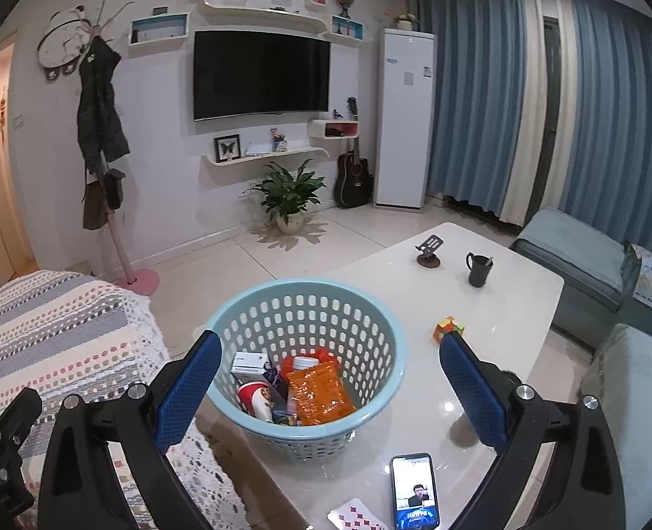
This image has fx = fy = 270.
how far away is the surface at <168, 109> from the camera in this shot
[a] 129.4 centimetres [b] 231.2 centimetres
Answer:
a
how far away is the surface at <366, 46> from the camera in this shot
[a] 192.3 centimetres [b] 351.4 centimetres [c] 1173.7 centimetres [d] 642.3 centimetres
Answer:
a
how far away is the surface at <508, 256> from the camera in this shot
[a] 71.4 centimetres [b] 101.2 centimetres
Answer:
b
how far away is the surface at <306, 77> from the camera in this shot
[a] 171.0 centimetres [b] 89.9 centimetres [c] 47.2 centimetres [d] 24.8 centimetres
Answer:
a
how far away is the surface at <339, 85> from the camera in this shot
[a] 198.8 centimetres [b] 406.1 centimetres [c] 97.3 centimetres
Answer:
a
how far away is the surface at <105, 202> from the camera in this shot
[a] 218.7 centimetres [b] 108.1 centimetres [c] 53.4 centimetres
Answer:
b
